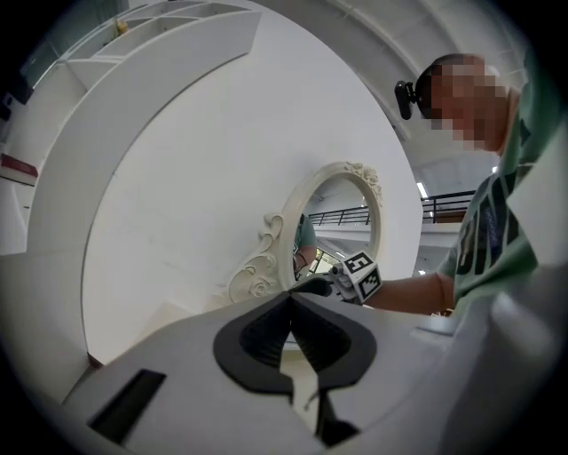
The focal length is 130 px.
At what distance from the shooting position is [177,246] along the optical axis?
1.101ft

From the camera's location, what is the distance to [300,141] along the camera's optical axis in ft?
1.579

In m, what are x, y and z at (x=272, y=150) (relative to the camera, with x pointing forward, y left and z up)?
(0.440, 0.051, 0.274)

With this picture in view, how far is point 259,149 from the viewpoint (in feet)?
1.395

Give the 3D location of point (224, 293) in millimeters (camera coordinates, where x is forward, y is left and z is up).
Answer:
(347, 181, -194)

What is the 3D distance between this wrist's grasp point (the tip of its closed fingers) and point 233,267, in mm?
337

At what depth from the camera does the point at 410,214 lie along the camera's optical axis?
0.852m

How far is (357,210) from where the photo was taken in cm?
61.8

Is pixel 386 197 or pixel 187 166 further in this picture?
pixel 386 197

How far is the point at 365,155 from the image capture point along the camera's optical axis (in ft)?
2.050

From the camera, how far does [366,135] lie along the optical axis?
2.137ft

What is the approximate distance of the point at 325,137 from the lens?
52.6cm

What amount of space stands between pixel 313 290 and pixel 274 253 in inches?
6.28

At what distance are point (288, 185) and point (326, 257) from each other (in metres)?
0.327

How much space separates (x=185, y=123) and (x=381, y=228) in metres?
0.953

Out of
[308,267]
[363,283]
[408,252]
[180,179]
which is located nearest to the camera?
[363,283]

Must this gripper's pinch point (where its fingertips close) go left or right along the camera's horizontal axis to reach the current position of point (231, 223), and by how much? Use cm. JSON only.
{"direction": "left", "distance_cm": 17.6}

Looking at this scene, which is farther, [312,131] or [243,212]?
[312,131]

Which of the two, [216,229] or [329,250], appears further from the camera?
[329,250]

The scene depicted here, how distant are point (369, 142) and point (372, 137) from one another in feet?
0.266

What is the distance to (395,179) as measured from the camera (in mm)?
754

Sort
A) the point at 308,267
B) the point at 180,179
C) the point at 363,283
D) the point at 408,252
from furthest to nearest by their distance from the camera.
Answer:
the point at 408,252 → the point at 308,267 → the point at 180,179 → the point at 363,283

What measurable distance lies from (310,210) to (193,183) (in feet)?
1.361

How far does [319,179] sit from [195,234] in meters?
0.448

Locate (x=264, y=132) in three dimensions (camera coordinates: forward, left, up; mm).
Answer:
(433, 79, 348)

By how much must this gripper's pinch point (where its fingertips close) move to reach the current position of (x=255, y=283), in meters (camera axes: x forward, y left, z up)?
(0.266, 0.100, -0.113)

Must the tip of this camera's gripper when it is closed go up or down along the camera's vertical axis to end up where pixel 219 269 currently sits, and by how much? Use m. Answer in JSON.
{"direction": "down", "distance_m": 0.078}
